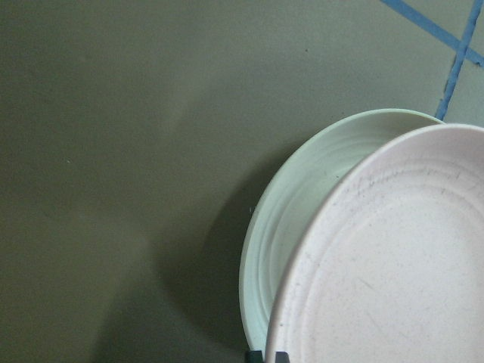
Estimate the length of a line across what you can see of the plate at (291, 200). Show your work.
True span ≈ 15.6 cm
Edge pixels: (239, 300), (387, 109)
Apparent span = √((387 − 239)² + (300 − 109)²) = 242 px
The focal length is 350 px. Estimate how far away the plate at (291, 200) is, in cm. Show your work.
Distance = focal length × true span / apparent span = 350 × 15.6 / 242 = 22.6 cm
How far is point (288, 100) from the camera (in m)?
0.249
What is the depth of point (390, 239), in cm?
20.2
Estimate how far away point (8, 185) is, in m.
0.199
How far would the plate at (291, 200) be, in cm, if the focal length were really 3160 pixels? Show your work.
Distance = focal length × true span / apparent span = 3160 × 15.6 / 242 = 203.7 cm
